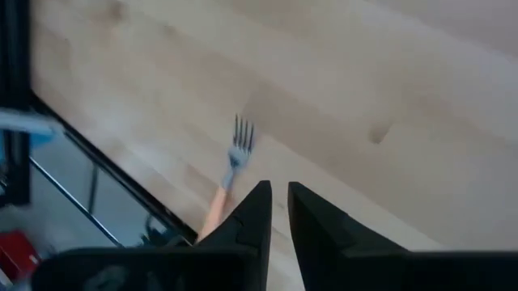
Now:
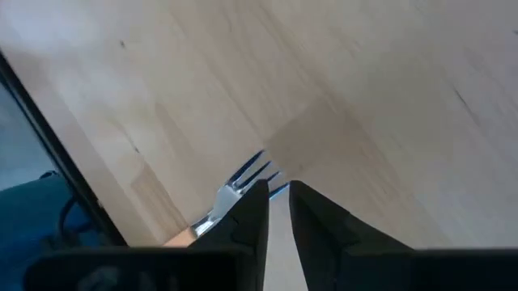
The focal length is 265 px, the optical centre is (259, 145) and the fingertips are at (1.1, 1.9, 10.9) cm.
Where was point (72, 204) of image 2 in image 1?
[151, 218]
